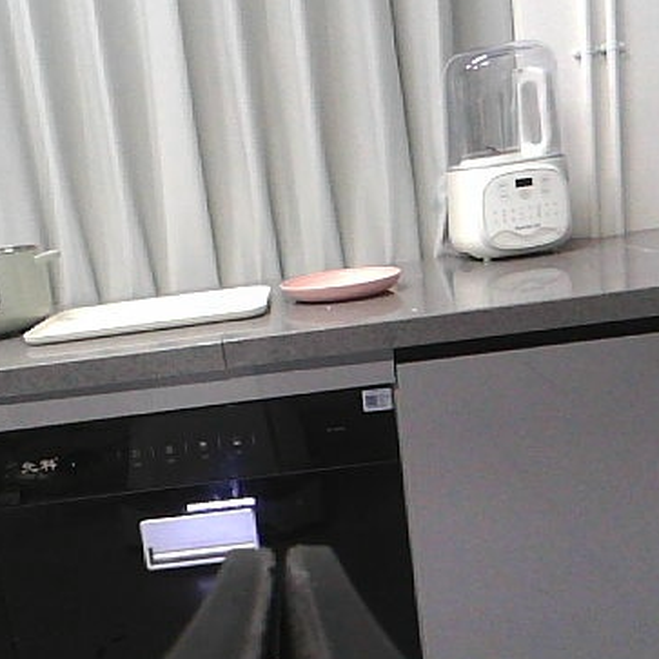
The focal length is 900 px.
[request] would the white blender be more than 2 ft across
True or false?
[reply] False
